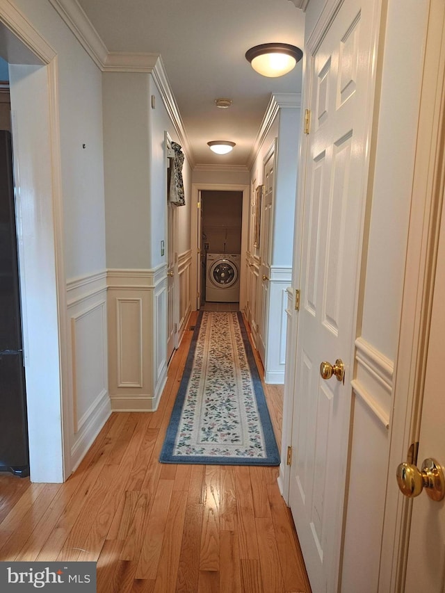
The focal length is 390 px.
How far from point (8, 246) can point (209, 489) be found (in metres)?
1.57

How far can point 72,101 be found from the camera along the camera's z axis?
203 cm

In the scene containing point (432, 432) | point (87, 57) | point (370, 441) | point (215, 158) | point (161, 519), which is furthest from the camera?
point (215, 158)

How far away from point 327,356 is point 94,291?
165cm

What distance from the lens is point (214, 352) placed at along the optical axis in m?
4.28

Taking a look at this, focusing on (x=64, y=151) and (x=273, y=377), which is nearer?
(x=64, y=151)

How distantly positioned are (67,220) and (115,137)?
90 cm

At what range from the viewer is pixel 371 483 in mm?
887

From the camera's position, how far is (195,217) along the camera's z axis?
248 inches

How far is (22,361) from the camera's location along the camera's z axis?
1.95 metres

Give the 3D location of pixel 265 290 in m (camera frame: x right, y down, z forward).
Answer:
(0.43, -0.05, 3.79)

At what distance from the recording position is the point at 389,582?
2.42 ft

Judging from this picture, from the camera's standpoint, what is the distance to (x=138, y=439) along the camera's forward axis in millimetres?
2441

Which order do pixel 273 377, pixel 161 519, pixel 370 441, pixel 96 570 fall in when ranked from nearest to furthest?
1. pixel 370 441
2. pixel 96 570
3. pixel 161 519
4. pixel 273 377

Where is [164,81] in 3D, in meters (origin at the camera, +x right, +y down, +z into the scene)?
(-0.42, -1.57, 2.82)

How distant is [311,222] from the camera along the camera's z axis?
5.11 feet

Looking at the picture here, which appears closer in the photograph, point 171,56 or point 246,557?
point 246,557

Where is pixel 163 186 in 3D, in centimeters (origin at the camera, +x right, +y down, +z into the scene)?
(-49, -91, 321)

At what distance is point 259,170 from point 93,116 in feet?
8.68

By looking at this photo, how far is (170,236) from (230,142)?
1.61 metres

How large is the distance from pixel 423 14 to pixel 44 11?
1659mm

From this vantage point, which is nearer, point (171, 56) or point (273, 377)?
point (171, 56)

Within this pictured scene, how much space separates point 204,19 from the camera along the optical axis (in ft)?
6.65
